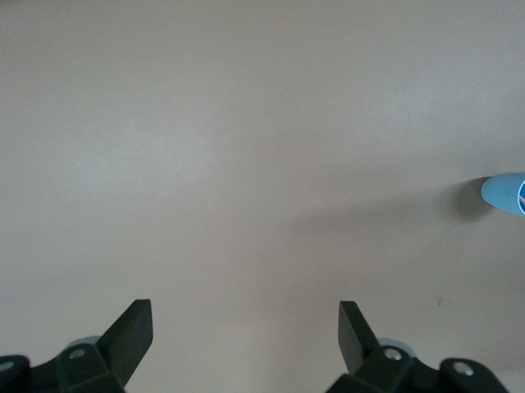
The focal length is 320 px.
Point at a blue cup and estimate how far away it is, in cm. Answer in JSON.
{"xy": [502, 190], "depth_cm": 54.6}
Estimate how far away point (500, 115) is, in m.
0.60
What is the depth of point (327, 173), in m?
0.60
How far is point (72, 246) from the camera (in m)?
0.61
